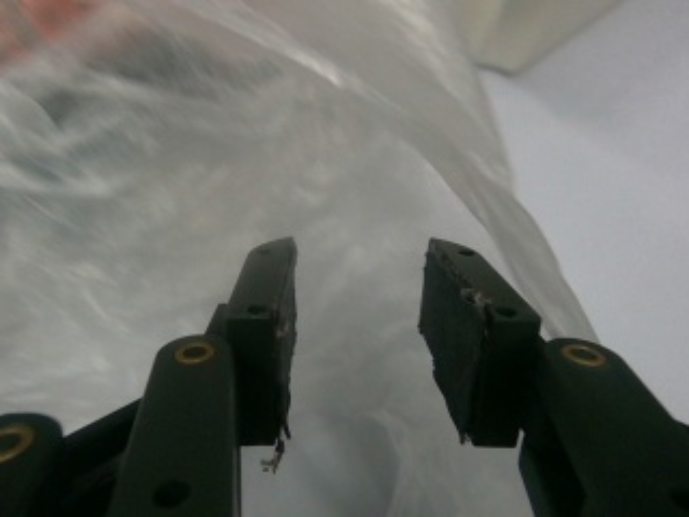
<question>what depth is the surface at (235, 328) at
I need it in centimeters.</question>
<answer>Around 7.3 centimeters.</answer>
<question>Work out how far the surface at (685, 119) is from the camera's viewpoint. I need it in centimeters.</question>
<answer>Around 20.9 centimeters.</answer>
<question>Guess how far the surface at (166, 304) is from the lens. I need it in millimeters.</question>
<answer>Around 131 millimeters.</answer>
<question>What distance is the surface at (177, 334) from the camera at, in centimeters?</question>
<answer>Around 12.3 centimeters.</answer>
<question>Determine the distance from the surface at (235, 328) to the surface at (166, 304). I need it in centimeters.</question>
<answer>Around 6.8 centimeters.</answer>
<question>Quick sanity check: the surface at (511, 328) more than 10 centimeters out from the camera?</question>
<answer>No.</answer>
